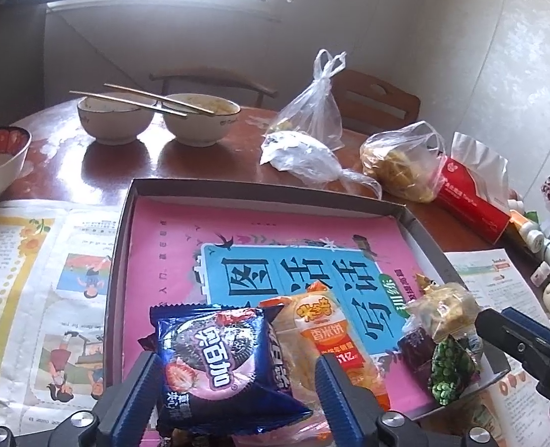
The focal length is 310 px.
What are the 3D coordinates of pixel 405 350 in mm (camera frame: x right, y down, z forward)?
(100, 90, 204)

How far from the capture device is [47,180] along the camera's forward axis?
28.5 centimetres

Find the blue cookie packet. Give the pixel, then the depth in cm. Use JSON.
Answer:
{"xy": [219, 376], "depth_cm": 11.4}

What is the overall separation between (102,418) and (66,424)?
11 mm

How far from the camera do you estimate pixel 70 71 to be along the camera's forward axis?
0.93 metres

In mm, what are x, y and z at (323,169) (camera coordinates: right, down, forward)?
(61, -69, 384)

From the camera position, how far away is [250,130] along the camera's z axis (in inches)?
21.30

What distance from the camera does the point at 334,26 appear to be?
1.14m

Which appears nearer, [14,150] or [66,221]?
[66,221]

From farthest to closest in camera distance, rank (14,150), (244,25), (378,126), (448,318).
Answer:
(378,126)
(244,25)
(14,150)
(448,318)

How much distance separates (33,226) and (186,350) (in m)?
0.21

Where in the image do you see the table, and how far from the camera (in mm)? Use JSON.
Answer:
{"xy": [196, 165], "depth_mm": 385}

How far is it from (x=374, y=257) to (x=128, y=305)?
231 mm

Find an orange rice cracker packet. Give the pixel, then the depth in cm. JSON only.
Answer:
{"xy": [330, 335], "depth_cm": 17.9}

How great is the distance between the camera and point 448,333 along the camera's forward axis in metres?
0.19

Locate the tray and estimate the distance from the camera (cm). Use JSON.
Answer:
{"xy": [119, 255], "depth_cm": 18.6}

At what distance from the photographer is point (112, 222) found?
0.26 m

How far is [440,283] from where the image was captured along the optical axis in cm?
29.1

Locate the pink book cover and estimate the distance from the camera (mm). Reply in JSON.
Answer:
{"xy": [273, 245], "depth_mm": 271}

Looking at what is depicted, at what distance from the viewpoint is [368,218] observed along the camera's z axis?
34.6 cm

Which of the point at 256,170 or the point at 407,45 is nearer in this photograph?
the point at 256,170

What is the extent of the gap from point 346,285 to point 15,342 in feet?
0.85
